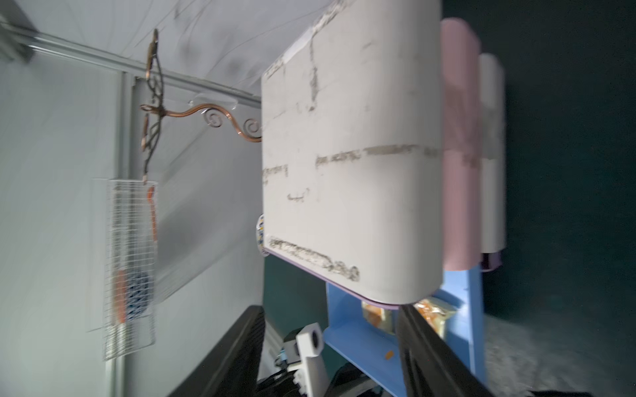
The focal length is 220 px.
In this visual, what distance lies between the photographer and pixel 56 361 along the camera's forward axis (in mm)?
559

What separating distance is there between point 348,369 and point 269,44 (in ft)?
1.90

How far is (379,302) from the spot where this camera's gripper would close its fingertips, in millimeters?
55

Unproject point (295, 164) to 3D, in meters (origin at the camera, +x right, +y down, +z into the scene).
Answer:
(-0.021, -0.027, 0.198)

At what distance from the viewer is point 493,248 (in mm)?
237

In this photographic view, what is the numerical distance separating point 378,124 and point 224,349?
12.3 cm

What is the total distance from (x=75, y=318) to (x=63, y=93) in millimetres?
531

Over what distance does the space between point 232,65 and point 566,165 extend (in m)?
0.67

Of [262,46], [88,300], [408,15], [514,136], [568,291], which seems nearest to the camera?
[408,15]

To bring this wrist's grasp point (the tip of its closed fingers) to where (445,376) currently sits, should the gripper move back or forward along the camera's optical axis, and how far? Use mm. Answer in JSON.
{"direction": "back", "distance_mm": 36}

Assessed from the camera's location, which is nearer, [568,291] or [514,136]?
[568,291]

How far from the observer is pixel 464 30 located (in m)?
0.17

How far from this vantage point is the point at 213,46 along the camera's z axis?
0.51 m

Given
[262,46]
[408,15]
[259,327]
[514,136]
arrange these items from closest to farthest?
1. [259,327]
2. [408,15]
3. [514,136]
4. [262,46]

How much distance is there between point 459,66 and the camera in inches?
6.94

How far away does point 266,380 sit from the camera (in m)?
0.36

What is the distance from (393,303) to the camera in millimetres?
133

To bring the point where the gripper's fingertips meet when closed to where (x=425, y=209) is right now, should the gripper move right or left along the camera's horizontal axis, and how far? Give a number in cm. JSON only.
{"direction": "right", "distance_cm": 5.9}

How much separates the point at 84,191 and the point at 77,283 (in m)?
0.22

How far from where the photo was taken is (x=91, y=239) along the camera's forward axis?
1.921 feet

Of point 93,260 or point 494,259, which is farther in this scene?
point 93,260

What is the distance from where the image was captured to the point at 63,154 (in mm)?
554

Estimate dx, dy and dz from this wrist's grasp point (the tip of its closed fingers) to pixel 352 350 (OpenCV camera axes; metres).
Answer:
(0.039, 0.140, 0.204)

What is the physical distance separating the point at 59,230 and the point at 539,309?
0.94 meters

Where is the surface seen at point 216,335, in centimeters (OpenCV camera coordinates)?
(-35.8, 44.9, 77.4)

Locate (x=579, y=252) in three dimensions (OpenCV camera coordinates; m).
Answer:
(0.254, 0.050, 0.217)
